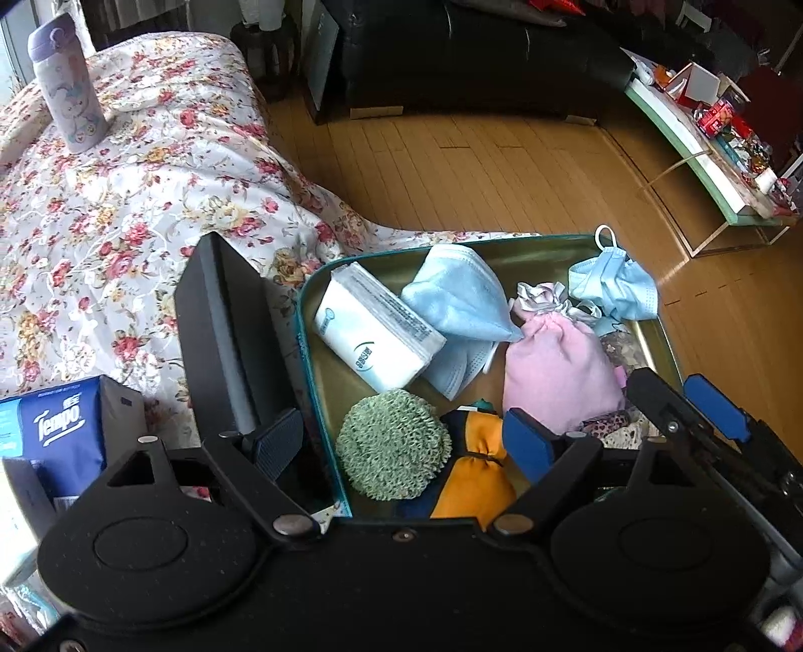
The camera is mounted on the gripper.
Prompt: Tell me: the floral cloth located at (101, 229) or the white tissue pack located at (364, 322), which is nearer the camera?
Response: The white tissue pack is in front.

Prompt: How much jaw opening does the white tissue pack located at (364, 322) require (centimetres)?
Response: Probably around 6.9cm.

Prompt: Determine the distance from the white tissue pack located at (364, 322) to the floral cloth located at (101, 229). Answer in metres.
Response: 0.262m or so.

